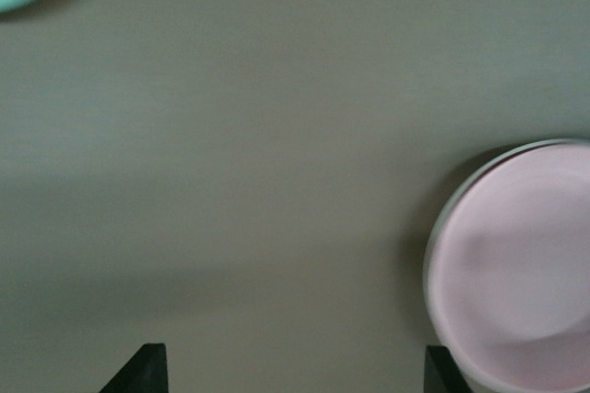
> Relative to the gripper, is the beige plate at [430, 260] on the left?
No
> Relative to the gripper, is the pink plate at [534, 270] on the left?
No
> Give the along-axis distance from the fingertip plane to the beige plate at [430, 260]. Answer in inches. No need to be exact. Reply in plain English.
Counting only the direction the gripper points, the beige plate at [430, 260] is ahead of the jaw tips by 6 in.
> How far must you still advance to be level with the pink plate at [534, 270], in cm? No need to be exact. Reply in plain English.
Looking down the gripper's axis, the fingertips are behind the pink plate at [534, 270] by 18 cm.
